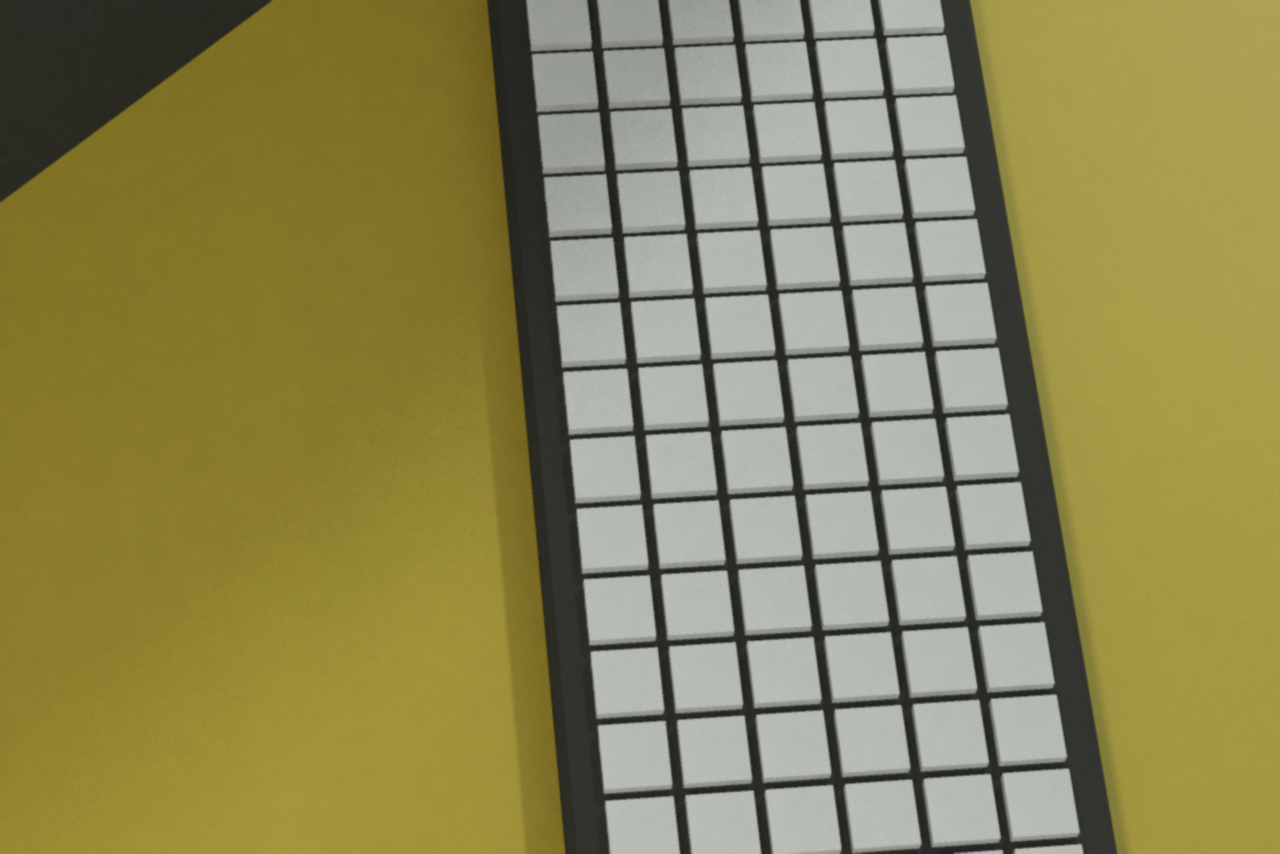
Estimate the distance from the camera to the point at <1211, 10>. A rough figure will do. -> 35 in.
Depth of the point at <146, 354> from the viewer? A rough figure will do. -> 32 in.
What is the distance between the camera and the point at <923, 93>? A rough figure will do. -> 33 in.
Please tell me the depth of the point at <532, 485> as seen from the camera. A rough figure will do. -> 31 in.
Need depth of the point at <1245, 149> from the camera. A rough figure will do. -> 34 in.
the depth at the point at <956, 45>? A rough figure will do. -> 34 in.
